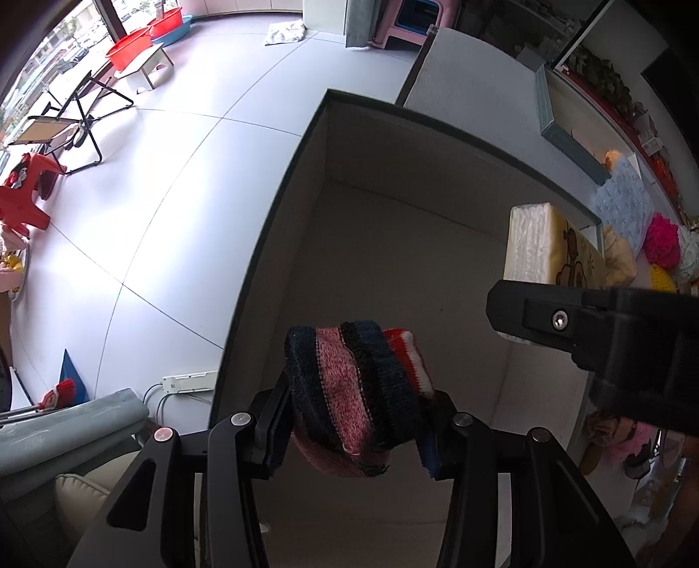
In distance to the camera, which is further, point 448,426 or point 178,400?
point 178,400

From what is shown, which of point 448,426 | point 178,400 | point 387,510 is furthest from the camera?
point 178,400

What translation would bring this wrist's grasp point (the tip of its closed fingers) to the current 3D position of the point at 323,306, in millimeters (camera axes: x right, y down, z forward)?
(-20, -30, 57)

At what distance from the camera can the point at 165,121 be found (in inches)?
30.26

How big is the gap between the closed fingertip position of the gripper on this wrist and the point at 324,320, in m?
0.061

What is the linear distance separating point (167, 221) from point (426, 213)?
0.869m

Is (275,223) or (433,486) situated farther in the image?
(433,486)

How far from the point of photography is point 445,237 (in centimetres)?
20.7

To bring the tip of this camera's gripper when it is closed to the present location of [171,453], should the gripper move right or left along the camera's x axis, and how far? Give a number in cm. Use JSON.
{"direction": "left", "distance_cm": 4.9}

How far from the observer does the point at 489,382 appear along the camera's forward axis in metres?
0.195

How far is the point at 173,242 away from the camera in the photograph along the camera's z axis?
0.714 metres

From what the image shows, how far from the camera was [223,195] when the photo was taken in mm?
748

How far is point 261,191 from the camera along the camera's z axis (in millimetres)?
761

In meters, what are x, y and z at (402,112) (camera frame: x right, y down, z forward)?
(0.028, -0.103, 0.121)

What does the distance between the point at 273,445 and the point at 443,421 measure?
52 millimetres

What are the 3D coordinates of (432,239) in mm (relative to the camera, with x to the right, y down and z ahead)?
(65, -47, 205)

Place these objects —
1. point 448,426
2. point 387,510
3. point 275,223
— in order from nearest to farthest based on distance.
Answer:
point 448,426, point 275,223, point 387,510

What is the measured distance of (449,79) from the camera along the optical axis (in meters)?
0.246

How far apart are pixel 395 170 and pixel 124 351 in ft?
3.175

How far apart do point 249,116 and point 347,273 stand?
97.9 centimetres

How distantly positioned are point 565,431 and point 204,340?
0.826 m

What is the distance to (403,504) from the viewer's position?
17.4 cm

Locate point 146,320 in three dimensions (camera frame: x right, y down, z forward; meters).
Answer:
(-0.655, 0.071, 0.677)

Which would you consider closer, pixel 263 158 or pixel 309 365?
pixel 309 365

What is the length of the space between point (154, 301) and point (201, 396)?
1.094 feet

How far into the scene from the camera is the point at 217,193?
2.451 ft

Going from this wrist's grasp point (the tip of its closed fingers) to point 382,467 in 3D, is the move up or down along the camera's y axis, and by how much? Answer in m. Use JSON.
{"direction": "down", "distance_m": 0.023}
